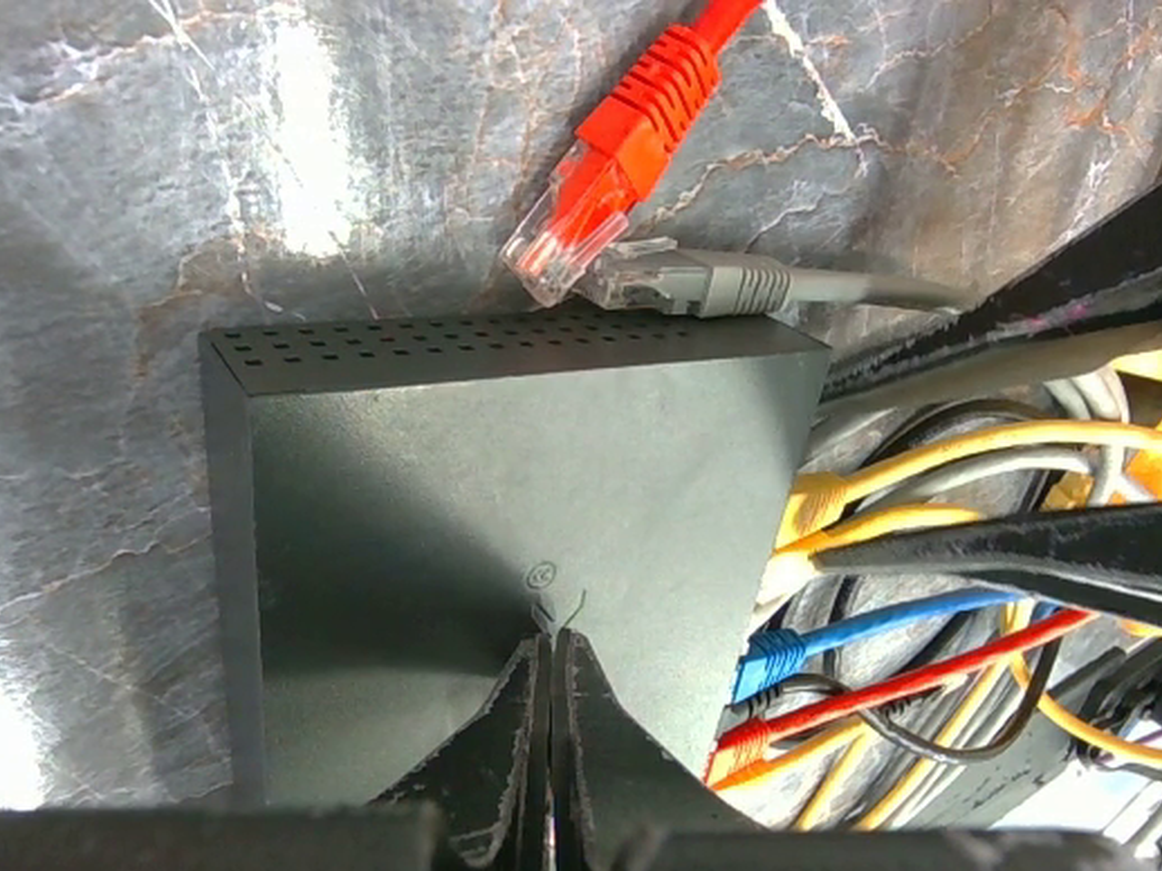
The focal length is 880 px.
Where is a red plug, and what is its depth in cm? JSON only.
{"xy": [629, 135], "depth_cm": 12.7}
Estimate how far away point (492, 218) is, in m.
0.14
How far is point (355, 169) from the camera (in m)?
0.12
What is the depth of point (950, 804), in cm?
46.6
